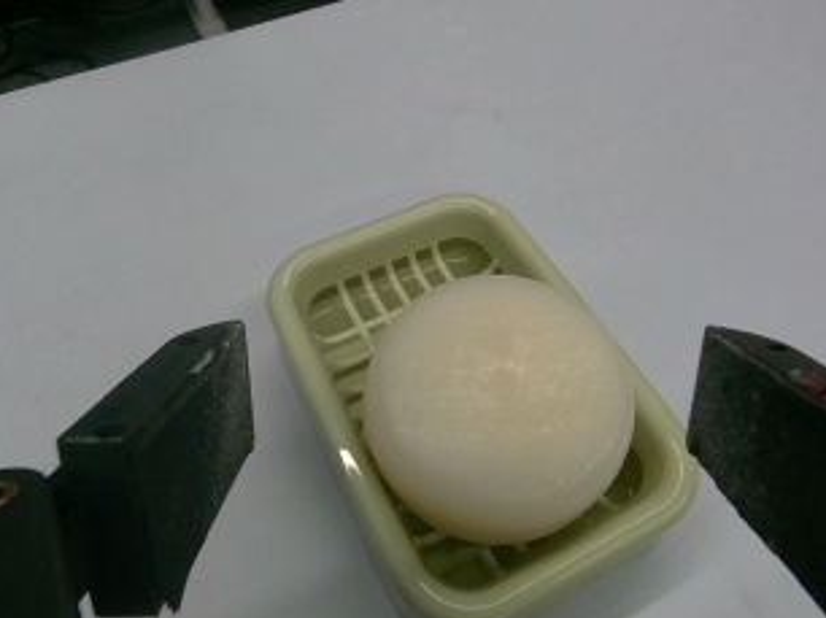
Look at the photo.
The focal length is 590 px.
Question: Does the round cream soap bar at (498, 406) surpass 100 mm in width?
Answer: nope

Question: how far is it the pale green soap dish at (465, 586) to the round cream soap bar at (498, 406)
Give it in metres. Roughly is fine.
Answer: 0.05 m

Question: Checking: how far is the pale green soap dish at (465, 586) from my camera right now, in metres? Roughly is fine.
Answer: 0.15 m

